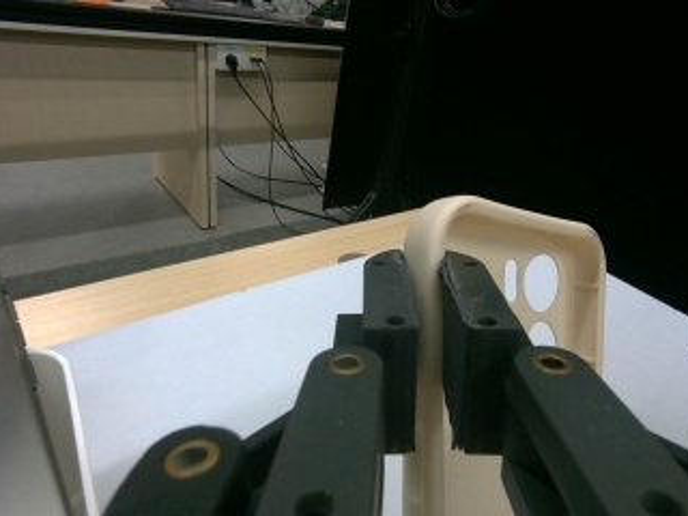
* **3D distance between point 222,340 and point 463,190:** 1117 mm
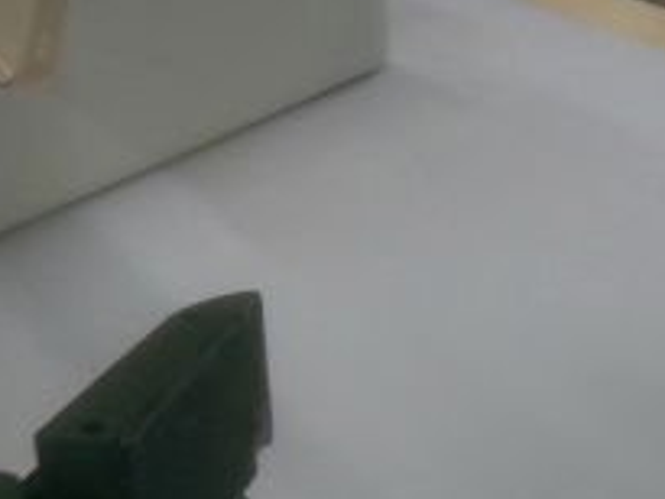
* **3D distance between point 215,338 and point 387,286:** 203 mm
